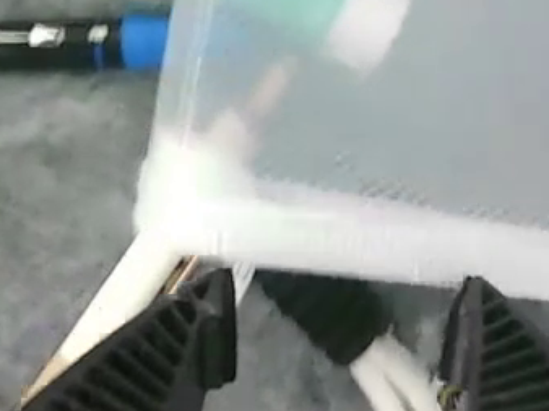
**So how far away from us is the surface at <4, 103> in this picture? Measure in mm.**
157

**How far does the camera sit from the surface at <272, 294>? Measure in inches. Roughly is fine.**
6

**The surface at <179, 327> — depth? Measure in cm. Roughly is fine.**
12

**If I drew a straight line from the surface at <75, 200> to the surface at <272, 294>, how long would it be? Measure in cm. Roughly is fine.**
5

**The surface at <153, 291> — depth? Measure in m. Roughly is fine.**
0.16

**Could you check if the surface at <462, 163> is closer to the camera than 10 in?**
Yep

